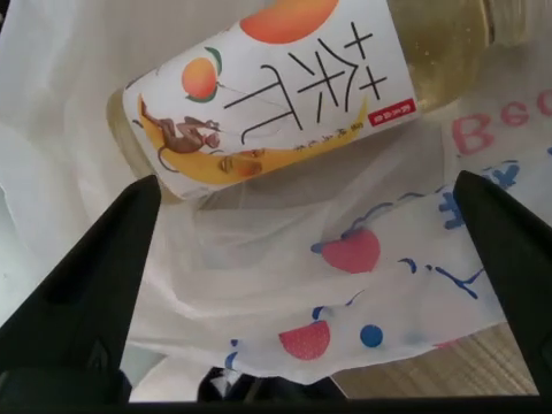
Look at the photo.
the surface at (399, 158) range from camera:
16.4 centimeters
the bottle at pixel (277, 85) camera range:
13.1 centimeters
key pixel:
Not in frame
